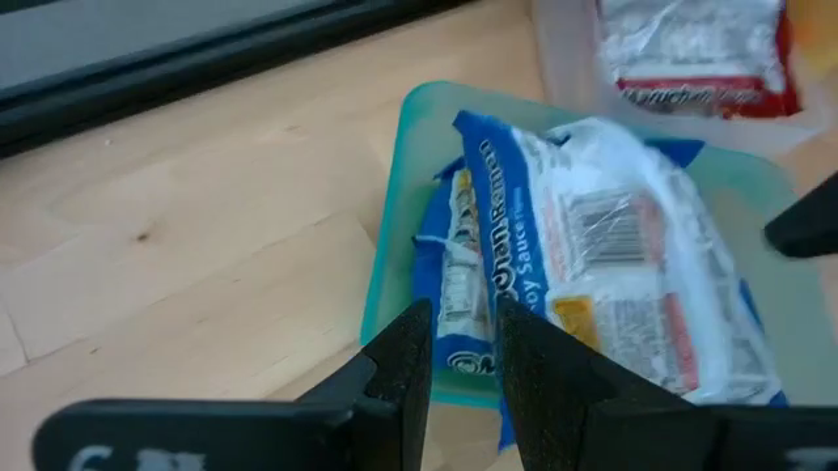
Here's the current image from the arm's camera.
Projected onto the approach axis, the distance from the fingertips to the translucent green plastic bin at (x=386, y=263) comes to 0.093 m.
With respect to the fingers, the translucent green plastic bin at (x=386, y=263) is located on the left.
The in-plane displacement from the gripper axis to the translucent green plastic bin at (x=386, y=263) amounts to 0.028 m to the left and 0.026 m down.
